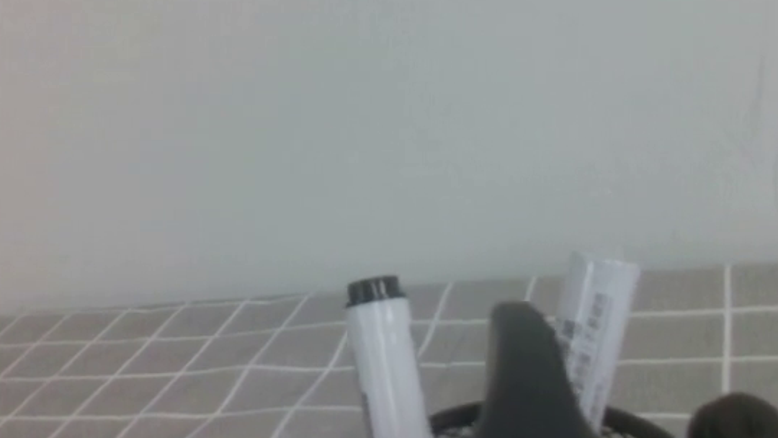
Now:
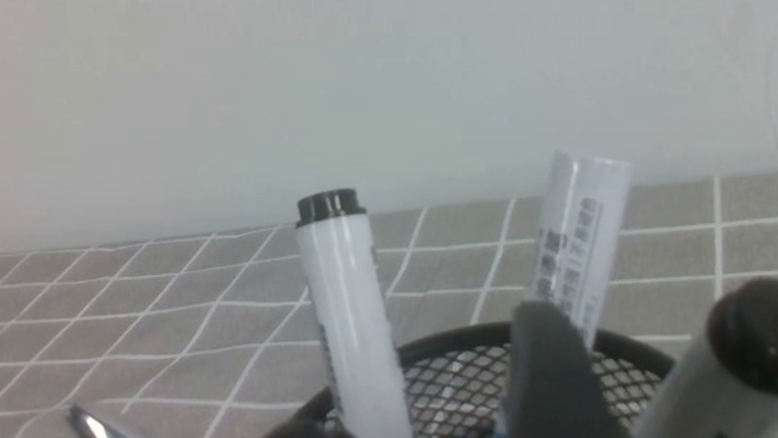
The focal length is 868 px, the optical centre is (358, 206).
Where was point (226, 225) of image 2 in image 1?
[259, 291]
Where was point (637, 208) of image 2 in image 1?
[651, 292]
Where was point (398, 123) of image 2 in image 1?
[425, 201]
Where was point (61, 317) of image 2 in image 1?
[100, 375]
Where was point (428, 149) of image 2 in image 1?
[453, 226]
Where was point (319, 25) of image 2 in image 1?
[355, 109]
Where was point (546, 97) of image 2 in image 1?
[566, 182]
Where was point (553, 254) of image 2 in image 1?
[569, 340]
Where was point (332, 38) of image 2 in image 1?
[366, 121]
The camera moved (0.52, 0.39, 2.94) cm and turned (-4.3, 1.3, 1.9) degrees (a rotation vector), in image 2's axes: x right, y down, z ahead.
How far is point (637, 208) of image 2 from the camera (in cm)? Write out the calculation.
Match in image 1: (651, 292)
Lens distortion: small
With the camera's turn undone = (651, 292) rotated by (4.3, -1.3, -1.9) degrees = (630, 217)
Shift in y = 217 - 208 = 9 px, too small to triangulate
Depth by eye ≈ 43.9 cm
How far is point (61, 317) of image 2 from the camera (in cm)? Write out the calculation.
Match in image 1: (100, 375)
Lens distortion: small
With the camera's turn undone = (100, 375) rotated by (4.3, -1.3, -1.9) degrees = (86, 318)
Shift in x = 86 - 61 = 25 px
Pixels from centre = 86 - 358 = -272 px
Depth = (focal length × move right - pixels from centre × move ahead) / shift = (868 × 0.52 - (-272) × 2.94) / 25 = (451.36 - (-799.68)) / 25 = 1251.04 / 25 = 50.0 cm
